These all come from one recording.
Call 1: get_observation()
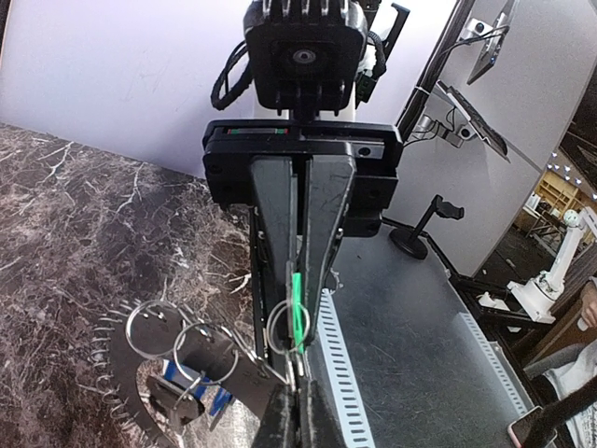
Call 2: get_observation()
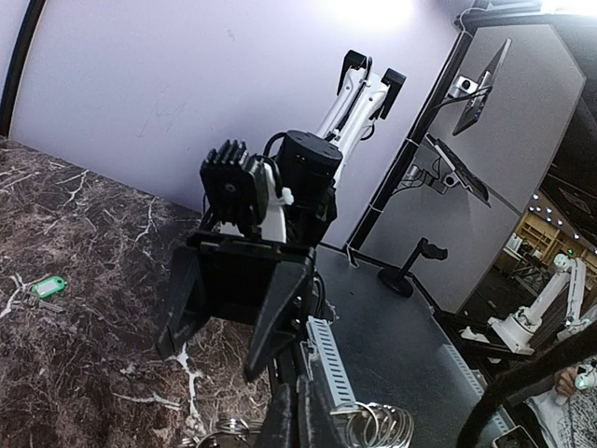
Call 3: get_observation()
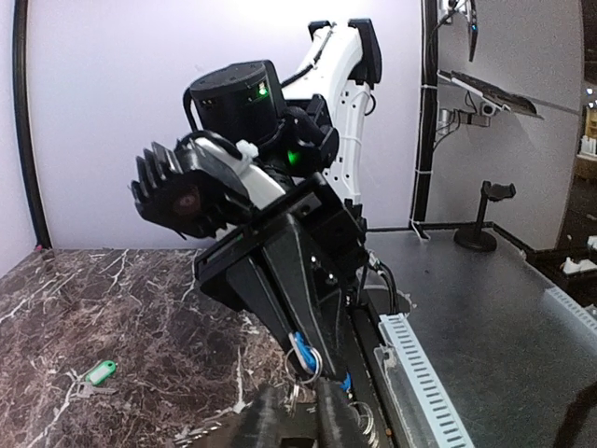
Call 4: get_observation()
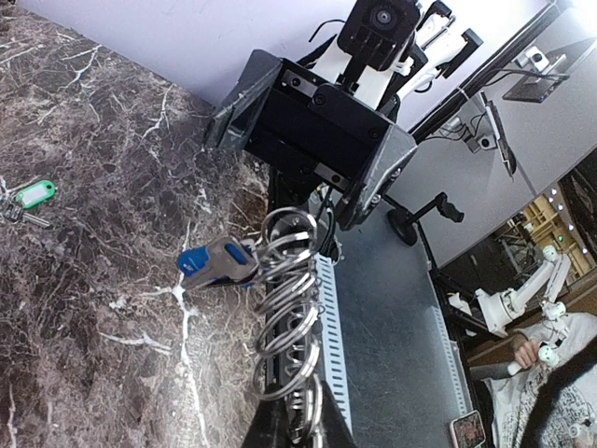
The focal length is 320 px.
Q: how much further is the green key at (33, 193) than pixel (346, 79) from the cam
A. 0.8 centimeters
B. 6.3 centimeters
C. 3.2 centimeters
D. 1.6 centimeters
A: B
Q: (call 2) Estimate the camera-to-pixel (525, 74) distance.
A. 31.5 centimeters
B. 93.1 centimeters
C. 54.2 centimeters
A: B
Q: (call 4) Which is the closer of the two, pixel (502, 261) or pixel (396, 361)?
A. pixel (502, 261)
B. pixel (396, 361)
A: B
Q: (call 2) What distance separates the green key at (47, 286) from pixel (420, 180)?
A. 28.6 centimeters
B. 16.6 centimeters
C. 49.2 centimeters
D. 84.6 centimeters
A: D
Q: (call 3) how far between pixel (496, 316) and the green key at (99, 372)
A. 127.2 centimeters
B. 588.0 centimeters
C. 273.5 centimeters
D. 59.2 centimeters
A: D
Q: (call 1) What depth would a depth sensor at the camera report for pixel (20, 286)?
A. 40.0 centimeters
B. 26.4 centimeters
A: B
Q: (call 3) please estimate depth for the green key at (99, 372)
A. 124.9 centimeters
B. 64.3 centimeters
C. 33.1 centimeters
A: C
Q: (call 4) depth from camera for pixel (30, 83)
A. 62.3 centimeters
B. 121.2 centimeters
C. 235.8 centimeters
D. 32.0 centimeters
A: D
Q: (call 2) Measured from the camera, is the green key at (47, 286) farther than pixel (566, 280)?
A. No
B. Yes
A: A
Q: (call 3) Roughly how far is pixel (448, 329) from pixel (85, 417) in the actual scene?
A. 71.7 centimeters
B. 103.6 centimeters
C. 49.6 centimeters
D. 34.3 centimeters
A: C
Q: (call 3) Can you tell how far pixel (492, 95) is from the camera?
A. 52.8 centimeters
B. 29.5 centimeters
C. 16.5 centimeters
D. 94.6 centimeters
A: A
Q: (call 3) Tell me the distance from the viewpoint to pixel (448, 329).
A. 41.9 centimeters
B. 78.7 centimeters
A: A
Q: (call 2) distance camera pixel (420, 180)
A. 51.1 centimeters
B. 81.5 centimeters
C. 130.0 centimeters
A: B
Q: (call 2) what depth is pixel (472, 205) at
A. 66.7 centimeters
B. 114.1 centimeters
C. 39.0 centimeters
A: B
